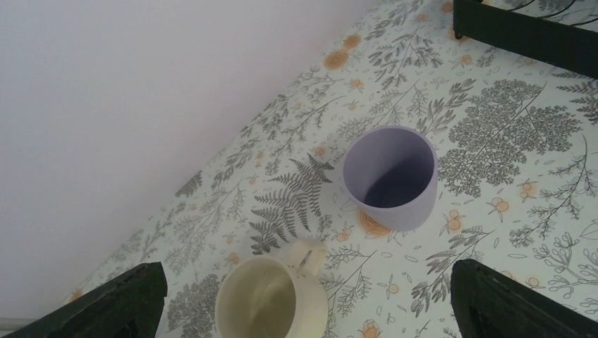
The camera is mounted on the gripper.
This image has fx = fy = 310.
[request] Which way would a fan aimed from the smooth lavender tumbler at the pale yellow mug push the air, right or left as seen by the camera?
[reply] Left
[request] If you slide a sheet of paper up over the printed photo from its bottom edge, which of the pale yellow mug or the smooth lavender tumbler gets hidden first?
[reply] The pale yellow mug
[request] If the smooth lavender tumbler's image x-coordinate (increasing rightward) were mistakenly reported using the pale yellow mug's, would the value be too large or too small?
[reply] Too small
